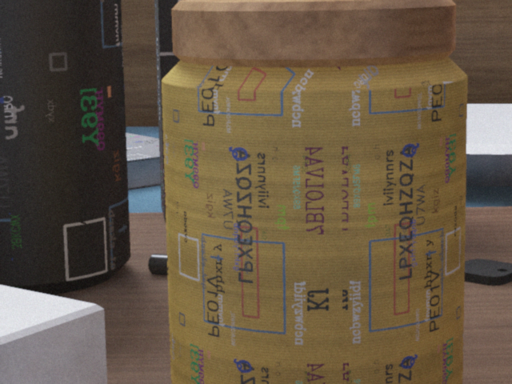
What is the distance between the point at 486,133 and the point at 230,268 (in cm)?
52.9

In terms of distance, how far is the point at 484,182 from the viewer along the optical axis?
0.627 m

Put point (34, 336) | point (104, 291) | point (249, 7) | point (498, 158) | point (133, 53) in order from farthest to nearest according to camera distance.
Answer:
point (133, 53), point (498, 158), point (104, 291), point (249, 7), point (34, 336)

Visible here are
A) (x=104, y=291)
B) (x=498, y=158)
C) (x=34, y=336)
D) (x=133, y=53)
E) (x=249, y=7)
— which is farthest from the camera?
(x=133, y=53)

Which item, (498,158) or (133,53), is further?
(133,53)

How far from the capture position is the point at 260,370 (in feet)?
0.910

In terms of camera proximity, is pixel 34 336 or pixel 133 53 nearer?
pixel 34 336

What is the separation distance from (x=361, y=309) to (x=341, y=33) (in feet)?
0.211

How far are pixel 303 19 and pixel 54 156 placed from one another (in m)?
0.168

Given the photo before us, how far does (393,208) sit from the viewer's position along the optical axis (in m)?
0.271

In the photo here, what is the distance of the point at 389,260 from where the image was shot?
273mm

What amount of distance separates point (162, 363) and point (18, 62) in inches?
4.80

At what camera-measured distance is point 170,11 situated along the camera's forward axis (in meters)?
0.522

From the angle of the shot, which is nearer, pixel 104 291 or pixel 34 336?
pixel 34 336

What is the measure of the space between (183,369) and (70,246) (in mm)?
132

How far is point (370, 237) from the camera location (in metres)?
0.270

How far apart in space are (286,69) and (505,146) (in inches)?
20.05

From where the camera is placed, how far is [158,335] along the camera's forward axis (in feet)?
1.219

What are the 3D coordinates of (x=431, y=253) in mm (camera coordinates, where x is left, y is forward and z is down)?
(-42, 280, 15)

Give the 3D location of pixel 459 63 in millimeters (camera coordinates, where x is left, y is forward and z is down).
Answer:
(-153, 874, -97)

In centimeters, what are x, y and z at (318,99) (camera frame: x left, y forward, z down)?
(-1.4, 26.3, -2.1)

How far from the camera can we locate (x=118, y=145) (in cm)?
43.1

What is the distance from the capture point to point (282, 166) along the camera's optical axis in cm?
26.6
